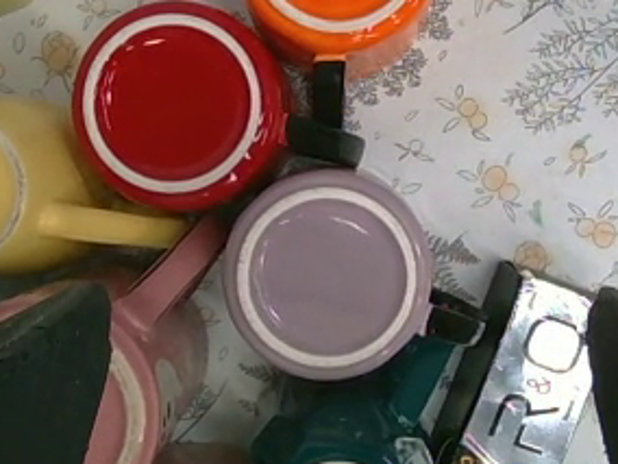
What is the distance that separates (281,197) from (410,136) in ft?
0.347

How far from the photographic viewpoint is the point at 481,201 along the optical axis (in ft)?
1.357

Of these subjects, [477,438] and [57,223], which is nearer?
[57,223]

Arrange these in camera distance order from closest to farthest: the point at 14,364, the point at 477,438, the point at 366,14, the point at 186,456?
the point at 14,364, the point at 366,14, the point at 477,438, the point at 186,456

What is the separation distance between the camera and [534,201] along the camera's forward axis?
1.353 feet

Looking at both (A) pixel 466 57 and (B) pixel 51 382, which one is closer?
(B) pixel 51 382

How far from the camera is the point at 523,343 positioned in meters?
0.376

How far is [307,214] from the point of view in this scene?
1.088 ft

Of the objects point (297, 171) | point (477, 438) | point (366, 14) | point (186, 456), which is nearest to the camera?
point (366, 14)

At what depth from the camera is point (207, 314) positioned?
0.424m

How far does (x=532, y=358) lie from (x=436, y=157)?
10.6cm

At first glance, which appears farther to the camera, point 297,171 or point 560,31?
point 560,31

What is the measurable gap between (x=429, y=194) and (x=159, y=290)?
145 mm

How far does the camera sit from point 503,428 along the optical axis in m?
0.378

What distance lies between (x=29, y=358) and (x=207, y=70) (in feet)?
0.749

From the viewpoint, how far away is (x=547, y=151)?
410 millimetres

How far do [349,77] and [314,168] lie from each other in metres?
0.072

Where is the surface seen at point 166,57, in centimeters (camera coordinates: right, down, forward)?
(-5.5, -6.8, 33.0)

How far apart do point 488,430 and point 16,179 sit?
8.87 inches

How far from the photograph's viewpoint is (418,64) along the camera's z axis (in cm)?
41.0

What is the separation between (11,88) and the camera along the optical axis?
1.376 feet

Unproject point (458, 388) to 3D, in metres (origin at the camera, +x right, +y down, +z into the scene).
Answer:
(0.071, 0.074, 0.405)

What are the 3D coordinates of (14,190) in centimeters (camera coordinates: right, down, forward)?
(-10.8, -1.6, 31.8)
